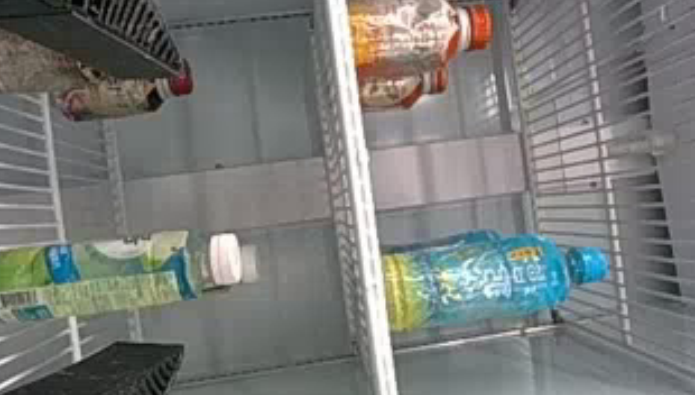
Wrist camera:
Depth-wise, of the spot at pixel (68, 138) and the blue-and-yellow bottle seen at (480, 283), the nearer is the blue-and-yellow bottle seen at (480, 283).
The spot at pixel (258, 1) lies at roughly 60.2 cm from the camera.
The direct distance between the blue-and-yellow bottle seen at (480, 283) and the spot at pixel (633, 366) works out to 23.5 cm.
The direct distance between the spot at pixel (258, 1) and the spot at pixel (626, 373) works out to 58.2 cm.
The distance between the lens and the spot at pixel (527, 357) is 55.9 cm.
